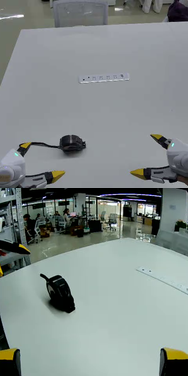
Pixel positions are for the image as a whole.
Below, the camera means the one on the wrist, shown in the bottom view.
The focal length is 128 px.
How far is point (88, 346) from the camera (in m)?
0.27
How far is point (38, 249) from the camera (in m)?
3.32
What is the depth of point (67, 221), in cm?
468.1
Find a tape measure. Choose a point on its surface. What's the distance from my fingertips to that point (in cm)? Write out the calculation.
Where the fingertips would meet: at (95, 348), depth ≈ 12.5 cm
Tape measure: at (60, 292), depth ≈ 34.2 cm
Forward = object depth − fingertip depth = 34.2 − 12.5 = 21.7 cm
Right of the fingertips ≈ -8.8 cm
Down from the fingertips ≈ -5.7 cm
Straight-line distance = √(forward² + right² + down²) = √(21.7² + (-8.8)² + (-5.7)²) = 24.1 cm
